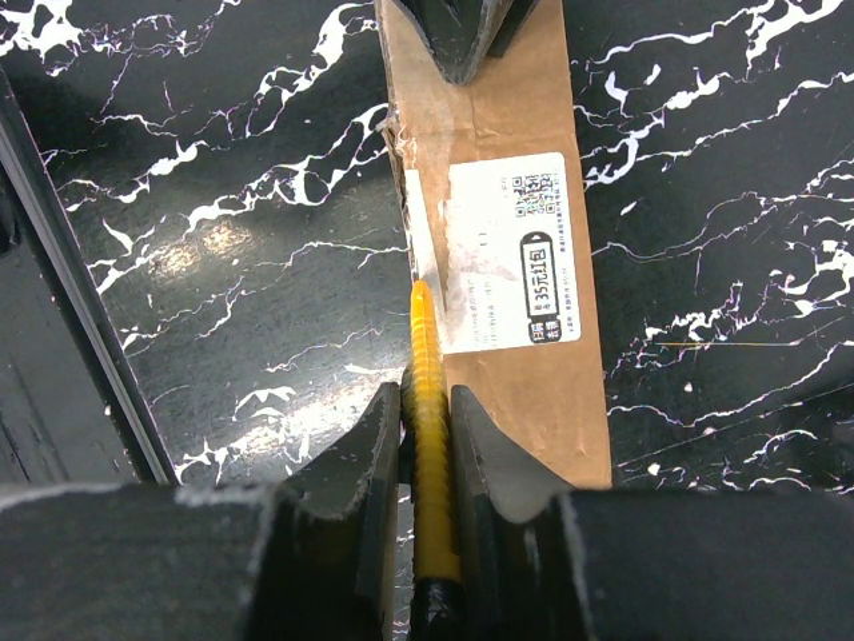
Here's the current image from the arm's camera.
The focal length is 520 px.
* **length (the white label @ (511, 297)):** 0.074 meters.
* **the white label @ (511, 297) width across:** 0.049 meters.
* **estimated depth of the white label @ (511, 297):** 0.211 meters.
